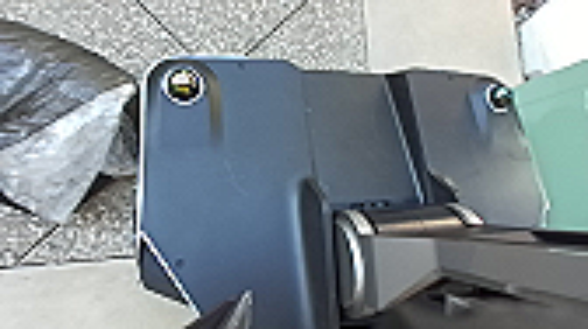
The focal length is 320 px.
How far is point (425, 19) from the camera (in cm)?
96.7
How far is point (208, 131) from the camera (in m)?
0.449
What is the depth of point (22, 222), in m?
0.617
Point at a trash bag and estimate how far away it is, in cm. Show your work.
Pixel: (54, 166)
Edges: (68, 43), (68, 215)
Size in pixels = 215 - 43 = 172 px
True size ≈ 28.6 cm
Depth = focal length · true size / size in pixels = 320 · 28.6 / 172 = 53.2 cm
